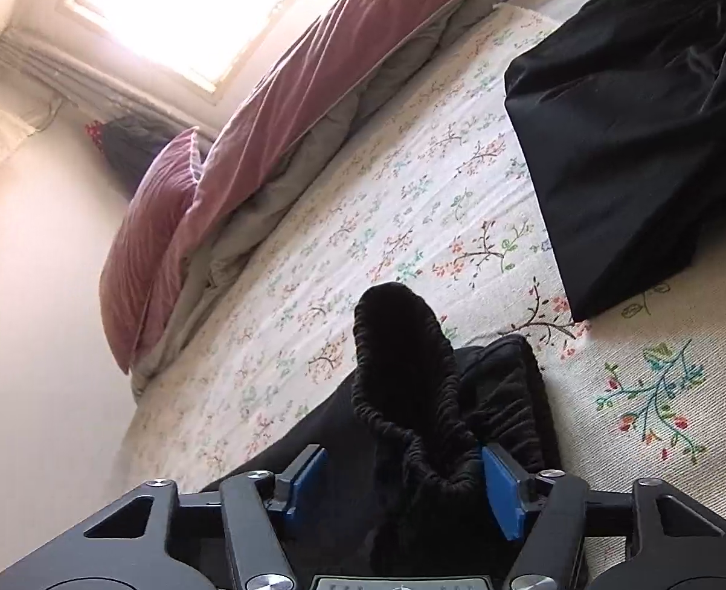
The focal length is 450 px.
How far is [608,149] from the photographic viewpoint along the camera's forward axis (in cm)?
17.8

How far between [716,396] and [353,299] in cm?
31.9

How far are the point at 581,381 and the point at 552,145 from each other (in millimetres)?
134

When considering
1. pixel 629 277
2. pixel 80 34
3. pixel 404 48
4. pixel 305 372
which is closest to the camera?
pixel 629 277

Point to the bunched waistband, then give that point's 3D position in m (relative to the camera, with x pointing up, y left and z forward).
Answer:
(403,364), at (-0.025, -0.015, 0.162)

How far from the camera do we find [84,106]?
231.6 centimetres

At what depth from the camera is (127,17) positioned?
2.117 m

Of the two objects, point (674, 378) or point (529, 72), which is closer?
point (674, 378)

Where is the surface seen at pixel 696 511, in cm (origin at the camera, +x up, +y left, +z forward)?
(-3.9, -6.2, 6.0)

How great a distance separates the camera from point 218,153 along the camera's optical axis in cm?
88.7

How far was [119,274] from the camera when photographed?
44.05 inches

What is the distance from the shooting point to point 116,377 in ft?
6.170

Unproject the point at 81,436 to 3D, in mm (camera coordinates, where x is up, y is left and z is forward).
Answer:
(-559, 1222, 1593)

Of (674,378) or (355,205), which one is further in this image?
(355,205)

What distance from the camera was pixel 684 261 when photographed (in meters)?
0.153

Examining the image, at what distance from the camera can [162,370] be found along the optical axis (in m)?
1.213

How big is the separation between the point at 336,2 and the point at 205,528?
915 mm

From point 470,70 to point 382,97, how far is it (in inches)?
10.27
